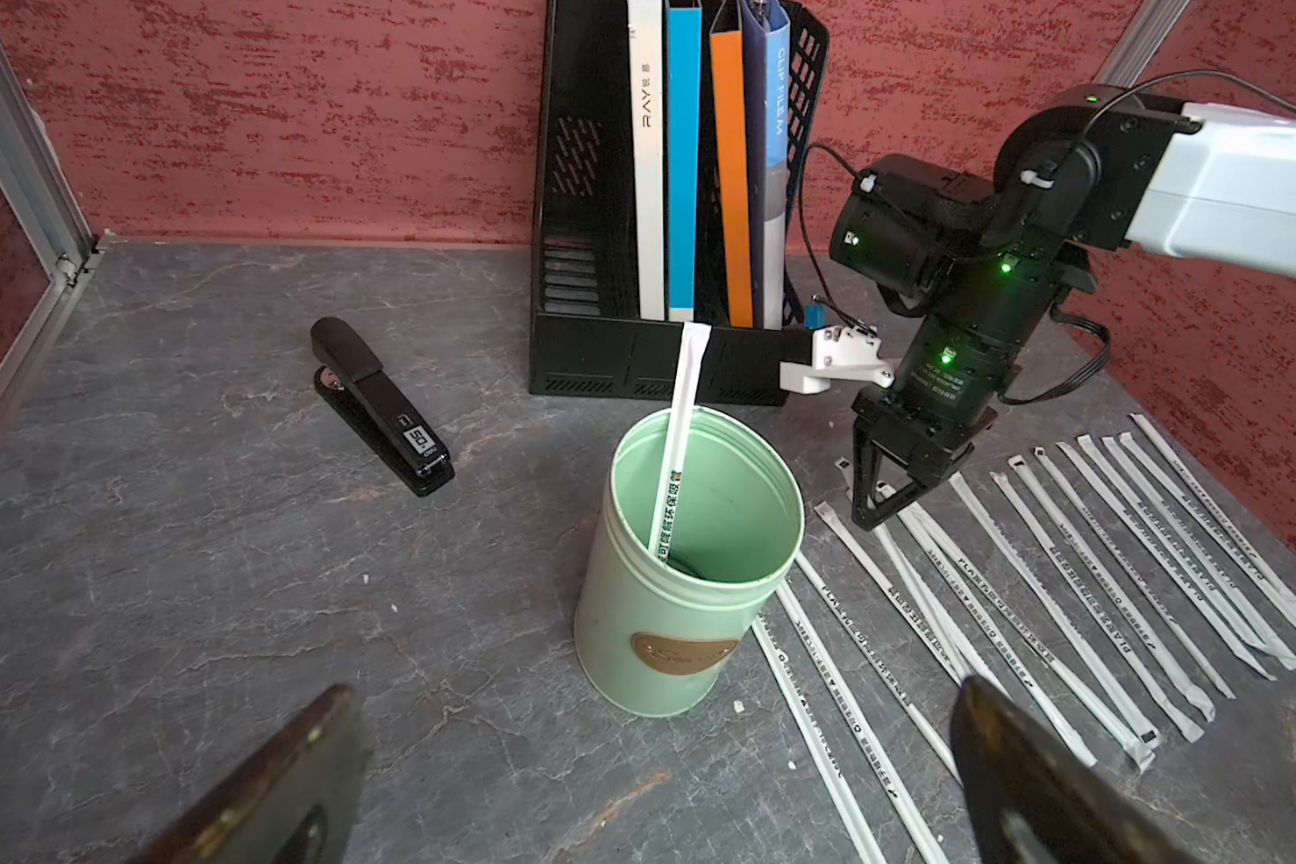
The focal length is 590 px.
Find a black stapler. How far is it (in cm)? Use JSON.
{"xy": [349, 381], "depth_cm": 44.1}
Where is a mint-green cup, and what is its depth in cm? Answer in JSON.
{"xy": [665, 622], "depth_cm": 29.2}
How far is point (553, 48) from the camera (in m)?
0.564
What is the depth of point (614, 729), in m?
0.365
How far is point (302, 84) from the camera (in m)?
0.550
